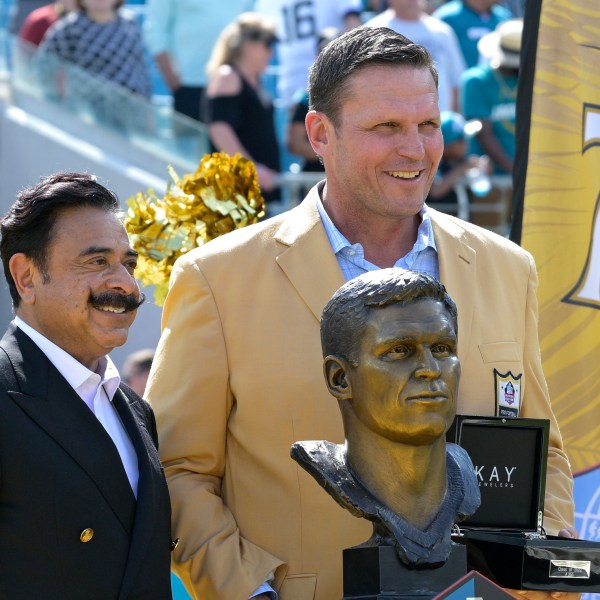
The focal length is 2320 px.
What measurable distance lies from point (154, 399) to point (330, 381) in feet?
4.23

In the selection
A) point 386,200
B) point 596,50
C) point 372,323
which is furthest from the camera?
point 596,50

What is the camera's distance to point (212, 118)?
13.1 m

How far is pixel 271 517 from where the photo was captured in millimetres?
5807

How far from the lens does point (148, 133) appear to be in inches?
571

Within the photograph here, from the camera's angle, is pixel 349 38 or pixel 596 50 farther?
pixel 596 50

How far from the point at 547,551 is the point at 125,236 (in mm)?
1352

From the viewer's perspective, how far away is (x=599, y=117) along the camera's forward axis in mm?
7455

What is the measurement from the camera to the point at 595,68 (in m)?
7.43

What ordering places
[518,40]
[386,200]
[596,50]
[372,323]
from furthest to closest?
[518,40], [596,50], [386,200], [372,323]

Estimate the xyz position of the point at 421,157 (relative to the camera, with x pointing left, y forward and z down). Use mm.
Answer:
(-304, 5800, -356)

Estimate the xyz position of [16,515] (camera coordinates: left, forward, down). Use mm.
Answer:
(612, 5007, 465)

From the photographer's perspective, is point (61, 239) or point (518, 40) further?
point (518, 40)

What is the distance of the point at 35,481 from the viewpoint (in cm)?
503

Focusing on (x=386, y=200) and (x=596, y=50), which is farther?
(x=596, y=50)

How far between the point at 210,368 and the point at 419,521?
4.04 feet

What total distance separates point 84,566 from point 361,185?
54.6 inches

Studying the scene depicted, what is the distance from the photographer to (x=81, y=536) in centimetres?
509

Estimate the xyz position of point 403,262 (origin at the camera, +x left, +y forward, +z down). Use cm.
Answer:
(-27, 609, -10)

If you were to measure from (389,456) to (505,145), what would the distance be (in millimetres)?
9567

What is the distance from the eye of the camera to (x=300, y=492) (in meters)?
5.79

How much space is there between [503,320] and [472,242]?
0.88 ft

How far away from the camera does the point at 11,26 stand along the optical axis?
657 inches
